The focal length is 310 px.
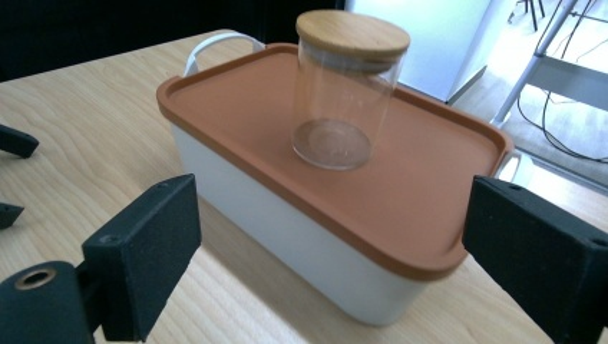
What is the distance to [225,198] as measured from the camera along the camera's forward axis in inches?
10.28

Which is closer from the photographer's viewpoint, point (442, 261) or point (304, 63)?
point (442, 261)

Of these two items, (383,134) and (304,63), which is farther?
(383,134)

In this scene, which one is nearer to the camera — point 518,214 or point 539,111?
point 518,214

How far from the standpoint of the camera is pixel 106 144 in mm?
343

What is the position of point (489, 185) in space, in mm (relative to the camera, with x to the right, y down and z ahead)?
(54, 4, 89)

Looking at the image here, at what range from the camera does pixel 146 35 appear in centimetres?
121.5

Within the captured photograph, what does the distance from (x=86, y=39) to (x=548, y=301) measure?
1.37 metres

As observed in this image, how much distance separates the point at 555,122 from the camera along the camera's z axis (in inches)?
71.03

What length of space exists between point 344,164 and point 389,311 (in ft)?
0.33

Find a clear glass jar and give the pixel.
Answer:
(342, 108)

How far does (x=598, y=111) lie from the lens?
195.1 cm

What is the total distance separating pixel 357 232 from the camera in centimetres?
16.4

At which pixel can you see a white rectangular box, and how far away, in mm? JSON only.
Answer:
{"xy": [287, 237], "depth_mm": 223}

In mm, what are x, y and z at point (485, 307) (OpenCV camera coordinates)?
(144, 106, 243)

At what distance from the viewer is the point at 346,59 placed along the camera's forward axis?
0.536 feet

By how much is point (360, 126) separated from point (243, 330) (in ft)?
0.52

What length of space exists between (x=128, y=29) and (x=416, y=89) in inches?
58.11

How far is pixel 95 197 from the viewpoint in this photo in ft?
0.94
